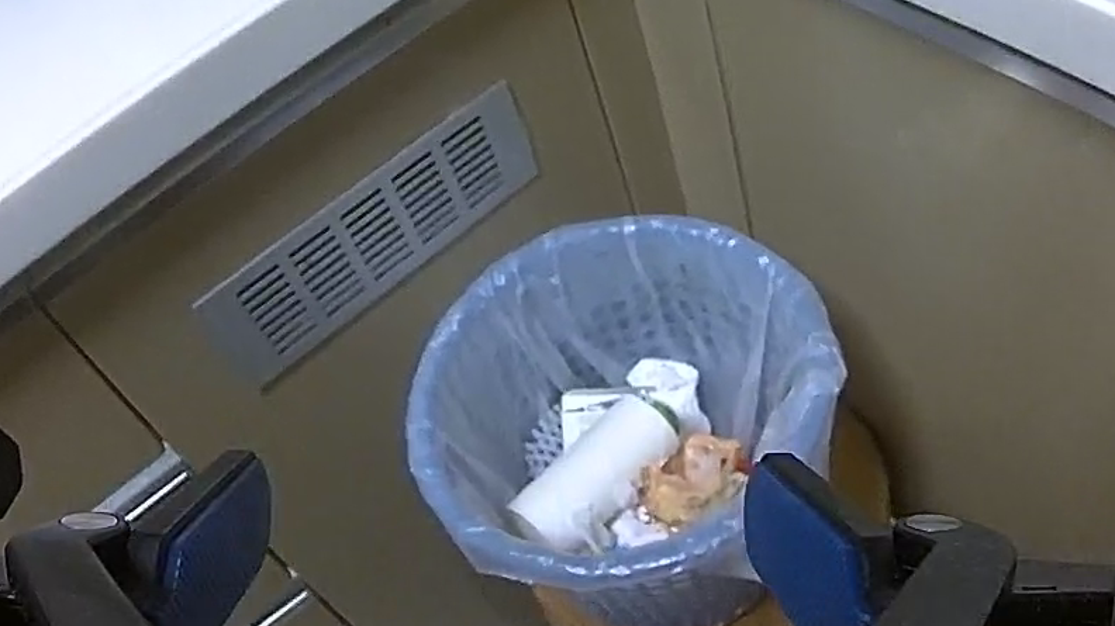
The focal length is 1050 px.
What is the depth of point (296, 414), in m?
0.645
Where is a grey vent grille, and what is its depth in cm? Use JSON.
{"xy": [310, 284], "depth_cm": 60.8}
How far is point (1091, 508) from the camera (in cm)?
52.8
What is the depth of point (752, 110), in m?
0.621
